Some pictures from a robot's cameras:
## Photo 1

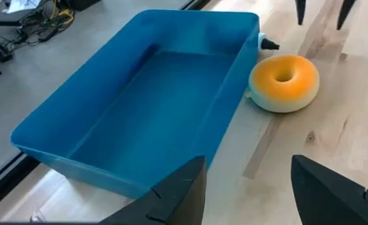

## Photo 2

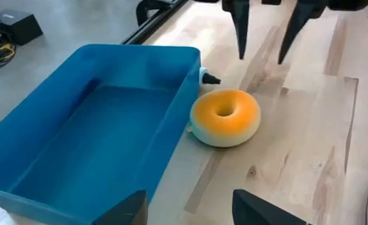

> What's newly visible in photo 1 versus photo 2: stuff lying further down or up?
down
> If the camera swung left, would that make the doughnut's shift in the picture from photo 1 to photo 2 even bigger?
no
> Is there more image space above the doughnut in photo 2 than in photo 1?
yes
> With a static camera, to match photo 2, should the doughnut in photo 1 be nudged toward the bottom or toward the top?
toward the bottom
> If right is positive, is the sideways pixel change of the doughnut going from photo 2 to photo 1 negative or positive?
positive
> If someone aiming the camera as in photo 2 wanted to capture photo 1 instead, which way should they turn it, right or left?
left
